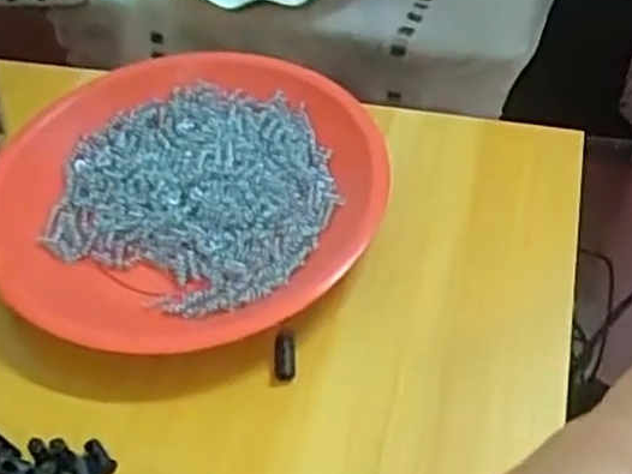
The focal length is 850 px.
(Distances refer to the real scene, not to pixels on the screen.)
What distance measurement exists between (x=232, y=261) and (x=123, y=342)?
6.7cm

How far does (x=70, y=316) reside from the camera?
382 millimetres

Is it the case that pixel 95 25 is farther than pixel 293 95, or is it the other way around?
pixel 95 25

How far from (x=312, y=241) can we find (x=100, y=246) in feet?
0.345

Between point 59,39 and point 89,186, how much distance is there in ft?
0.996

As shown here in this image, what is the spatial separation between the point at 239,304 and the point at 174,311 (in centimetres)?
3.1

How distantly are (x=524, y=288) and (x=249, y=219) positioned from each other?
159 millimetres

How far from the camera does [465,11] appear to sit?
58.7 cm

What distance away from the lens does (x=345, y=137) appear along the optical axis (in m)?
0.444

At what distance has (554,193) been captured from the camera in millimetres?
465

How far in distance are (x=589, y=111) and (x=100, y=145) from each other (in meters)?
0.583

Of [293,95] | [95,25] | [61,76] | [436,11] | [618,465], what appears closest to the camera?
[618,465]

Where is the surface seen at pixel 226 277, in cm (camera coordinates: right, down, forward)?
(-4.2, 1.9, 40.3)

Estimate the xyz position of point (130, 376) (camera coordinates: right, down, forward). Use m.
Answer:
(-0.082, 0.061, 0.385)

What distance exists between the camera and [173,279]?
0.410m

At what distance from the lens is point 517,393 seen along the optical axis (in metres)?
0.450

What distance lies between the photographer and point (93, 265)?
422 millimetres

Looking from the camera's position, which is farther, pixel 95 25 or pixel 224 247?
pixel 95 25

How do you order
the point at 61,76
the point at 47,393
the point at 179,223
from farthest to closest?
1. the point at 61,76
2. the point at 179,223
3. the point at 47,393

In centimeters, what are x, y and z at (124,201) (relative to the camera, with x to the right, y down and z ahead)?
(-9.7, -1.9, 43.7)

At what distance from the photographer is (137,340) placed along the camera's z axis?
1.215 ft

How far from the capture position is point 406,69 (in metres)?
0.597

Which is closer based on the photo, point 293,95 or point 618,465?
point 618,465
